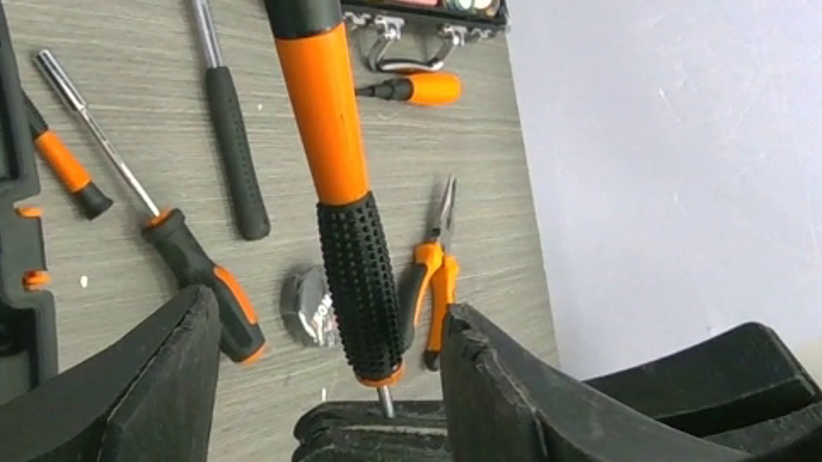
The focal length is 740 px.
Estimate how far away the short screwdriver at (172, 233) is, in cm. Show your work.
Physical size: about 19.8 cm
Edges: (44, 50), (259, 357)
Size in the image = sqrt((259 - 44)^2 + (357 - 50)^2) = 375 px
Depth = focal length * physical size / size in the image = 740 * 19.8 / 375 = 39.1 cm
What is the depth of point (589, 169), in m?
0.771
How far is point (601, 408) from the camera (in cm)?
9.0
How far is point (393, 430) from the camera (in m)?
0.167
